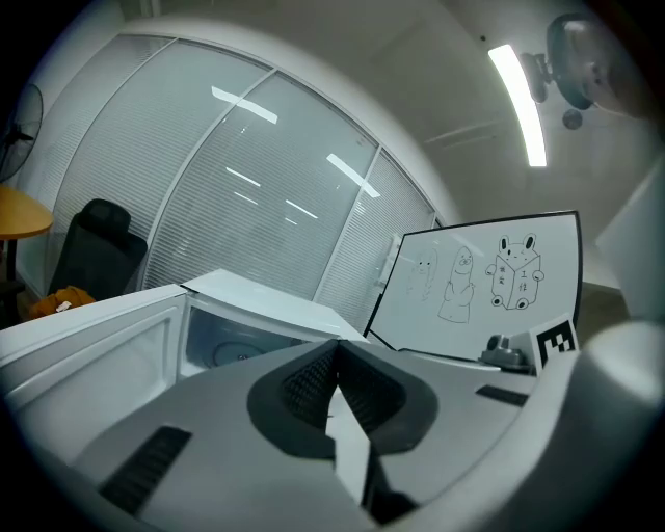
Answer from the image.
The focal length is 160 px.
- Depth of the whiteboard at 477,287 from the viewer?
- 0.63 m.
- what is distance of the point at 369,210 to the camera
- 1.31 m.
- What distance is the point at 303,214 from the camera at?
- 1.05 m.
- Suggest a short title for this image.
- Gripper's View of an Office
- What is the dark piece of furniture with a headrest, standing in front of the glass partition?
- It is a black office chair.
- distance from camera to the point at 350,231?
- 1.23 m.
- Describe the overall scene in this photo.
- A fisheye view shows an indoor room with glass partitions, blinds and bright ceiling lights. A gripper with dark fingers is in the foreground, with an open white container beyond it. Cartoon drawings on a board, a chair and part of a round table are also visible.
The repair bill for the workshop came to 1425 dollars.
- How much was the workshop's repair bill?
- The repair bill was 1425 dollars.
